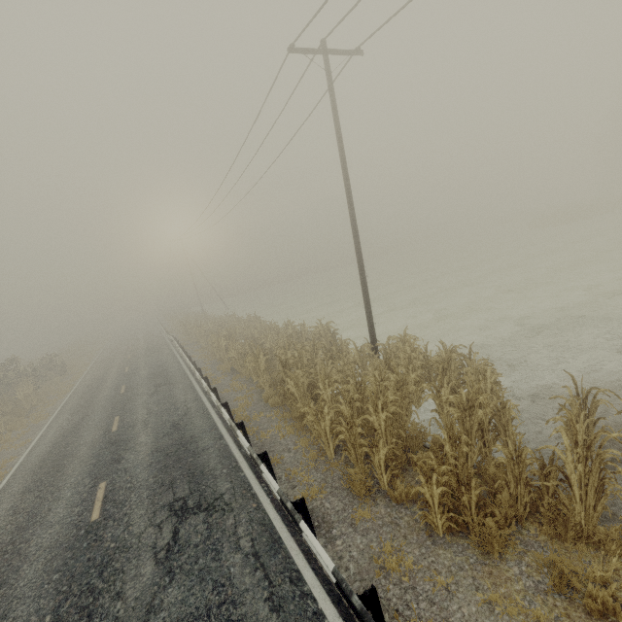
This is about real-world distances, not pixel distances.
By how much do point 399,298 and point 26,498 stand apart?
2474 cm

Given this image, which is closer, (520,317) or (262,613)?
(262,613)

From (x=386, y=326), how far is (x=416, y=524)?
48.0ft

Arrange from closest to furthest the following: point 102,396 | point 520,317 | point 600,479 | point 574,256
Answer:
point 600,479
point 520,317
point 102,396
point 574,256

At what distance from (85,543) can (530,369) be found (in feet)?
43.1

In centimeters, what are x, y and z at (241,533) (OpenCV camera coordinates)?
(-140, 448, 627)

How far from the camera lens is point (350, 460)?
7812 millimetres

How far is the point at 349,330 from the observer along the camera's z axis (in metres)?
20.8

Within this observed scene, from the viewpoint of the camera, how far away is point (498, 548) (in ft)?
14.9

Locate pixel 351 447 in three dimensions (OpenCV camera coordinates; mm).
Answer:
(925, 3132, 7133)

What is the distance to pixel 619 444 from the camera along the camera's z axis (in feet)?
21.3

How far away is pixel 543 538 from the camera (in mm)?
4902

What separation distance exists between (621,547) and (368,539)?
12.1ft

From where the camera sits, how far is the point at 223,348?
19.2 metres

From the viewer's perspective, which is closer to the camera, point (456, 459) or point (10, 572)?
point (456, 459)

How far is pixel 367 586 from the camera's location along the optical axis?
4883 millimetres

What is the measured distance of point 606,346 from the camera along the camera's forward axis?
10375 millimetres

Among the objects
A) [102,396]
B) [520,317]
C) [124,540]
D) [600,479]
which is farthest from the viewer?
[102,396]

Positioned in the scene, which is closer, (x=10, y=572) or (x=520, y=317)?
(x=10, y=572)

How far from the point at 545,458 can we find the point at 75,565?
401 inches

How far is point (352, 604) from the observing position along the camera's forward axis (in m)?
3.98
